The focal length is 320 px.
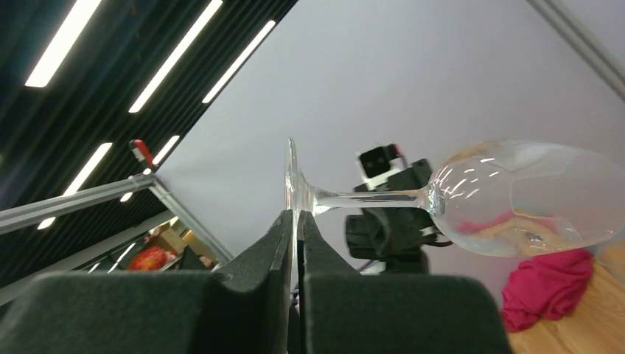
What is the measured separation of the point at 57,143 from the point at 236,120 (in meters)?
2.15

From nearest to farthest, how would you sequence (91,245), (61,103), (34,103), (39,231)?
(34,103), (61,103), (39,231), (91,245)

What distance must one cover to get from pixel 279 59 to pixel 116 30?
5.473 feet

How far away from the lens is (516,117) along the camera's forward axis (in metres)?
0.76

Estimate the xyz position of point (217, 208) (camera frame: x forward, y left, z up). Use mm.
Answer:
(946, 276, -99)

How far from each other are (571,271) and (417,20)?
671 mm

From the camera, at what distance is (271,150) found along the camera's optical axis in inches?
34.70

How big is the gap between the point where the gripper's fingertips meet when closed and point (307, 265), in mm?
68

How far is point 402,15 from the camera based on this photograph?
0.76 m

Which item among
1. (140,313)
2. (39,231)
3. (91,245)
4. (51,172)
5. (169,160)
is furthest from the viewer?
(91,245)

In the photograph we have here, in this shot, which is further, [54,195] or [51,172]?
[54,195]

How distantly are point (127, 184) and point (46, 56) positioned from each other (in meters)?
1.43

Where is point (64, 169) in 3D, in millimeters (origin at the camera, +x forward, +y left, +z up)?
(2569, 2006, 43)

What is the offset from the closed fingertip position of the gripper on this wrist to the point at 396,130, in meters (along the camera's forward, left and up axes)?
(0.663, -0.230, 0.133)

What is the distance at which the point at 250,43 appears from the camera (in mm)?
3363

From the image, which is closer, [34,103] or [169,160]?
[169,160]

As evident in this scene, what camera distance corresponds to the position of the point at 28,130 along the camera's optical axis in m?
1.99

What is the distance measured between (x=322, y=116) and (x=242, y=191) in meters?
0.32

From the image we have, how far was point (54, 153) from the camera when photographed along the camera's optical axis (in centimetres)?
234.0

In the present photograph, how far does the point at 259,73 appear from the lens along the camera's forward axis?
0.85 m

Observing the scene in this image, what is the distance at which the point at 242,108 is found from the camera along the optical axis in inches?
34.38

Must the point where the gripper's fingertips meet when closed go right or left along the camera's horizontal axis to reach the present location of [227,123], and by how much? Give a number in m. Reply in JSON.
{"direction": "left", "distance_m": 0.224}

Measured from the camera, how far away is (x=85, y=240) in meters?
3.98

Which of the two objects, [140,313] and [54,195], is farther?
[54,195]

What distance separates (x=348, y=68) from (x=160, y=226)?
15.874ft

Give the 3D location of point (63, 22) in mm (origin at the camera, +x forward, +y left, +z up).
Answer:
(1635, 1284, 795)

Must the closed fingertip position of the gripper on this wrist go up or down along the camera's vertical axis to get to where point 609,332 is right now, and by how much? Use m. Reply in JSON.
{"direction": "down", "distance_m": 0.271}
